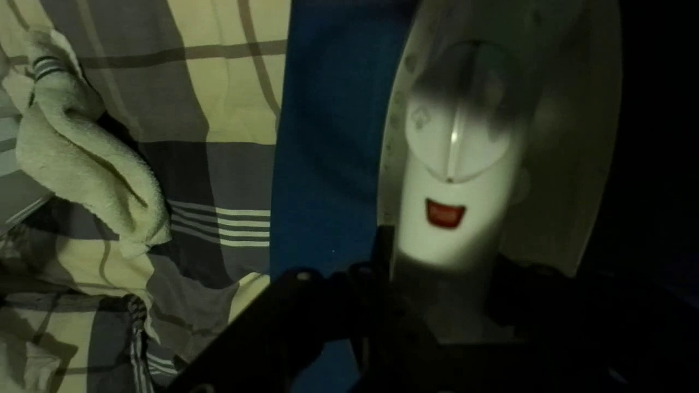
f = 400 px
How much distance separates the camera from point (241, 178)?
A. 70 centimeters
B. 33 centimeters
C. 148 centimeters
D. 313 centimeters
B
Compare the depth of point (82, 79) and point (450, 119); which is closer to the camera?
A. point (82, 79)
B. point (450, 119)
B
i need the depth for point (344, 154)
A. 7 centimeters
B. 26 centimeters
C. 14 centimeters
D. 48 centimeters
B
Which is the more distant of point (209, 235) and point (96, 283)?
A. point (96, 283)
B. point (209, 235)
A
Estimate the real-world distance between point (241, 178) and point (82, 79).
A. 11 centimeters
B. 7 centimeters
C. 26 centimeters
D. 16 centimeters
D
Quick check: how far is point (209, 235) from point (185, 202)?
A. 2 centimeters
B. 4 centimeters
B
